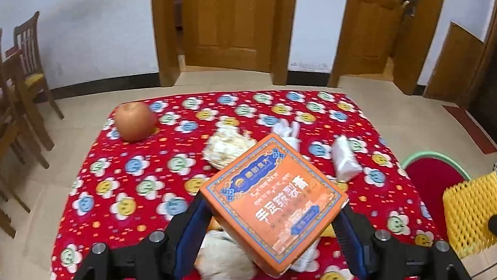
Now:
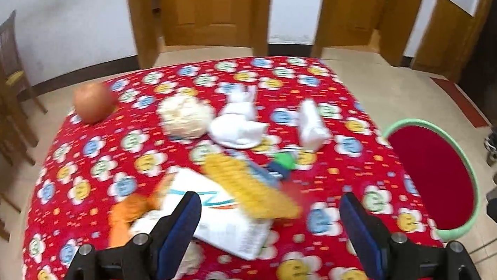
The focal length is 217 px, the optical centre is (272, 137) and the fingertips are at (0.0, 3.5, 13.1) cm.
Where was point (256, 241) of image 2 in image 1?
[303, 256]
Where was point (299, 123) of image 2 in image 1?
[334, 156]
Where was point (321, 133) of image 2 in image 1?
[354, 166]
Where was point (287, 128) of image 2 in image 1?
[322, 160]
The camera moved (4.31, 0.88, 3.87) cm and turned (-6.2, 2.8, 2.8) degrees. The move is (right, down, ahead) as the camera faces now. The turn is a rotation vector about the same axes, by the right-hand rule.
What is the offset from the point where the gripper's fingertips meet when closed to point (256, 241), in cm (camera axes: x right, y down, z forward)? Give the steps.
Same point in image 1: (303, 256)
Lens distortion: too large to triangulate
Estimated depth ≈ 16.7 cm
Right of the camera ≈ -1.3 cm
Down from the camera ≈ 8.7 cm
From the fingertips = (right, down, depth) − fingertips = (-1.3, 8.7, 16.7) − (0.0, 3.5, 13.1) = (-1.3, 5.2, 3.6) cm
Would the fingertips close on that exact spot? no
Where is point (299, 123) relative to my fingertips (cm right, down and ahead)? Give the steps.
Same point in image 1: (334, 156)
Lens distortion: too large to triangulate
Estimated depth ≈ 28.5 cm
Right of the camera = (x − centre x) × depth / focal length = (299 − 272) × 28.5 / 217 = 3.5 cm
Down from the camera = (y − centre y) × depth / focal length = (123 − 137) × 28.5 / 217 = -1.8 cm
From the fingertips = (right, down, depth) − fingertips = (3.5, -1.8, 28.5) − (0.0, 3.5, 13.1) = (3.5, -5.3, 15.4) cm
Would the fingertips close on that exact spot? no
